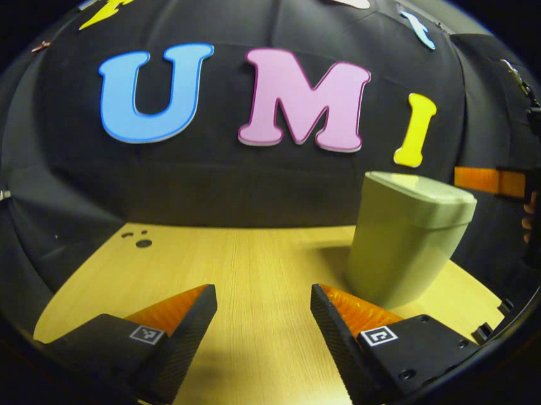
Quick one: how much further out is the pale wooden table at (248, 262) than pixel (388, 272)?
22.7 cm.
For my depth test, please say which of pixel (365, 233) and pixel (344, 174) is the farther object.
Pixel (344, 174).
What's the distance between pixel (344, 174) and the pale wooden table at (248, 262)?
40.3 cm.
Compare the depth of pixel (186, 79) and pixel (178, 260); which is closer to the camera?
Pixel (186, 79).
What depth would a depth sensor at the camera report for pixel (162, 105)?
41.4 cm.
